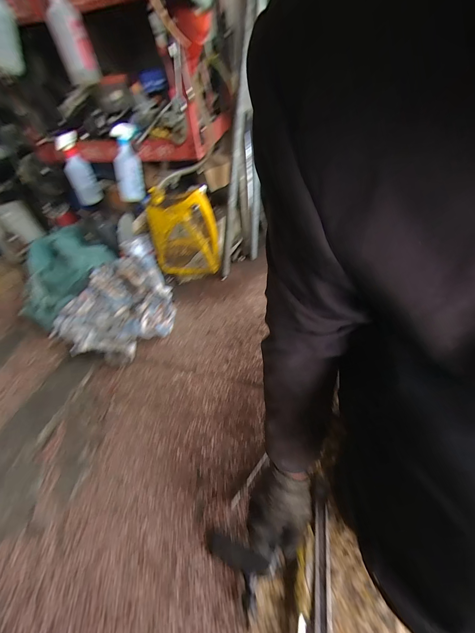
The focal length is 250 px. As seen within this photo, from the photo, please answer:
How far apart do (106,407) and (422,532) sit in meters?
0.651

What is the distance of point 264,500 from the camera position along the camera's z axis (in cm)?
35.1

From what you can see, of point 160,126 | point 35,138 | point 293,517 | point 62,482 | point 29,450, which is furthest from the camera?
point 35,138

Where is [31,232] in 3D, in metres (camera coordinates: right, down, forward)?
(-0.910, -0.370, 1.111)

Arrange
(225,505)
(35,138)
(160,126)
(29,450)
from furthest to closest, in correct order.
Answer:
(35,138), (160,126), (29,450), (225,505)

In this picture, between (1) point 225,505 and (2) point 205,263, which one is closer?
(1) point 225,505

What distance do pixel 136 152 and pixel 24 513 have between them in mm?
978

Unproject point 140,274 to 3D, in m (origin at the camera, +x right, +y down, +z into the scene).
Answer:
(-0.325, -0.143, 0.848)

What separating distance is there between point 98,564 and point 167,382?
345 mm

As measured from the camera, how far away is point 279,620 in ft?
1.213

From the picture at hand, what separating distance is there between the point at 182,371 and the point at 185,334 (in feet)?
0.454

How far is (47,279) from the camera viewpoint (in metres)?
0.959

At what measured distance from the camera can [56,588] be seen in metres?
0.411

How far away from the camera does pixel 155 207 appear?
826 mm

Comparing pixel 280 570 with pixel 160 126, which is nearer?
pixel 280 570

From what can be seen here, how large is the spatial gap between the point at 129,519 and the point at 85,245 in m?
0.972

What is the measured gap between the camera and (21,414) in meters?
0.639

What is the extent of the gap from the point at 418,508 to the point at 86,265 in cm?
116.0

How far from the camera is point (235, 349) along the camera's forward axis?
72.1 cm

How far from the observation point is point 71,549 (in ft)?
1.460

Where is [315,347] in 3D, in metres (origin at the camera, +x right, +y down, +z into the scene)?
(0.090, 0.036, 0.289)

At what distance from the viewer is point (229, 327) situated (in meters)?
0.783

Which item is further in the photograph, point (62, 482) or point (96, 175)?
point (96, 175)
